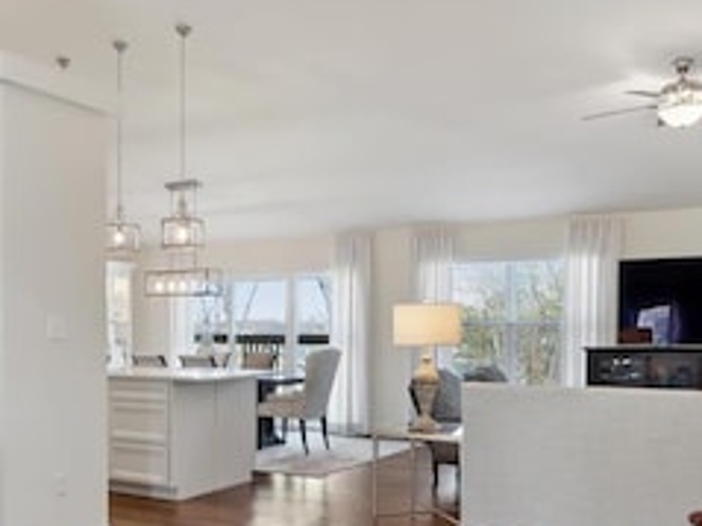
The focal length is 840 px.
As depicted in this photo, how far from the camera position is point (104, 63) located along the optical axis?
582cm

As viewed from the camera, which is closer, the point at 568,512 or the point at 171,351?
the point at 568,512

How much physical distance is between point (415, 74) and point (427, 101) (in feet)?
1.83

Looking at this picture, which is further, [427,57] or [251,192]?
[251,192]

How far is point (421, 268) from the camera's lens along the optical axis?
1021cm

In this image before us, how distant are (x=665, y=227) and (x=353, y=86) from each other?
4.49 metres

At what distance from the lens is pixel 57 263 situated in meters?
4.01

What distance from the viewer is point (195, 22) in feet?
17.2

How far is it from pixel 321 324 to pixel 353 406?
1.24 m

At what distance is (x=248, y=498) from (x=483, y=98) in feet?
11.1

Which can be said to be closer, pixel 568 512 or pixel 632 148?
pixel 568 512

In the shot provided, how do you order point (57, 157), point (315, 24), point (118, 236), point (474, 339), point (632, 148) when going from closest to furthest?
point (57, 157), point (315, 24), point (118, 236), point (632, 148), point (474, 339)

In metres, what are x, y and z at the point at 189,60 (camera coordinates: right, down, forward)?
(-1.13, -1.37, 5.82)

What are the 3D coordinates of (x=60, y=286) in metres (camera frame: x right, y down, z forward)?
(-1.45, 0.11, 4.02)

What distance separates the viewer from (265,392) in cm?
865

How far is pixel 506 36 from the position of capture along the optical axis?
18.3 ft

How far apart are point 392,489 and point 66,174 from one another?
363 centimetres

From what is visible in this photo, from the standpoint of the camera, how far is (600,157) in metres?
8.13

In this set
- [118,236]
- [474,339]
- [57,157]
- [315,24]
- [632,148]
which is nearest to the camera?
[57,157]

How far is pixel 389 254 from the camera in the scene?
34.3 ft

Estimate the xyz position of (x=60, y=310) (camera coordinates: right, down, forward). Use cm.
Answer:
(-145, 23, 401)

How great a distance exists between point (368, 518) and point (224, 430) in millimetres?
1413

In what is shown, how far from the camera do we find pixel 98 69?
233 inches
